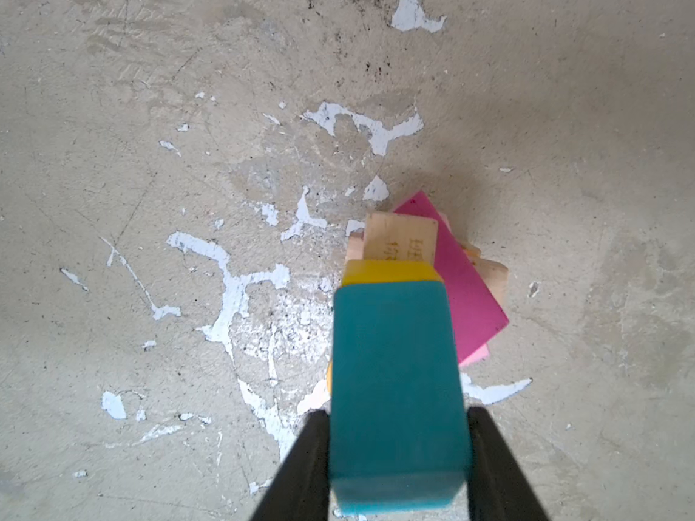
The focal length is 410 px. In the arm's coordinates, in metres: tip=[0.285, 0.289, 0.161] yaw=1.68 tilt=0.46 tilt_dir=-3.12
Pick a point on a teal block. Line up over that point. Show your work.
Teal block: pixel (396, 356)
Going straight down, the gripper lands at: (390, 435)
Error right in the picture ≈ 0.002 m
Error up in the picture ≈ 0.017 m
Picture right, in the arm's axes = (cos(yaw), sin(yaw)) = (cos(1.68), sin(1.68)) = (-0.109, 0.994)
Picture up, in the arm's axes = (-sin(yaw), cos(yaw)) = (-0.994, -0.109)
Move = error right × picture right + error up × picture up = 0.002 × (-0.109, 0.994) + 0.017 × (-0.994, -0.109) = (-0.017, 0.000) m
Goal = tip + move = (0.285, 0.289) + (-0.017, 0.000) = (0.268, 0.289) m
Distance to move = √((-0.017)² + 0.000²) = 0.017 m
Already lined up (within 0.02 m)? 0.017 < 0.02, so yes
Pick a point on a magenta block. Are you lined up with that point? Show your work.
Magenta block: pixel (469, 280)
Going straight down, the gripper lands at: (390, 435)
Error right in the picture ≈ 0.034 m
Error up in the picture ≈ 0.021 m
Picture right, in the arm's axes = (cos(yaw), sin(yaw)) = (cos(1.68), sin(1.68)) = (-0.109, 0.994)
Picture up, in the arm's axes = (-sin(yaw), cos(yaw)) = (-0.994, -0.109)
Move = error right × picture right + error up × picture up = 0.034 × (-0.109, 0.994) + 0.021 × (-0.994, -0.109) = (-0.025, 0.032) m
Goal = tip + move = (0.285, 0.289) + (-0.025, 0.032) = (0.260, 0.321) m
Distance to move = √((-0.025)² + 0.032²) = 0.041 m
Lined up (within 0.02 m)? 0.041 ≥ 0.02, so no
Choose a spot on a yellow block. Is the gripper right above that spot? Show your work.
Yellow block: pixel (384, 274)
Going straight down, the gripper lands at: (390, 435)
Error right in the picture ≈ -0.001 m
Error up in the picture ≈ 0.031 m
Picture right, in the arm's axes = (cos(yaw), sin(yaw)) = (cos(1.68), sin(1.68)) = (-0.109, 0.994)
Picture up, in the arm's axes = (-sin(yaw), cos(yaw)) = (-0.994, -0.109)
Move = error right × picture right + error up × picture up = -0.001 × (-0.109, 0.994) + 0.031 × (-0.994, -0.109) = (-0.031, -0.004) m
Goal = tip + move = (0.285, 0.289) + (-0.031, -0.004) = (0.254, 0.285) m
Distance to move = √((-0.031)² + (-0.004)²) = 0.031 m
Lined up (within 0.02 m)? 0.031 ≥ 0.02, so no
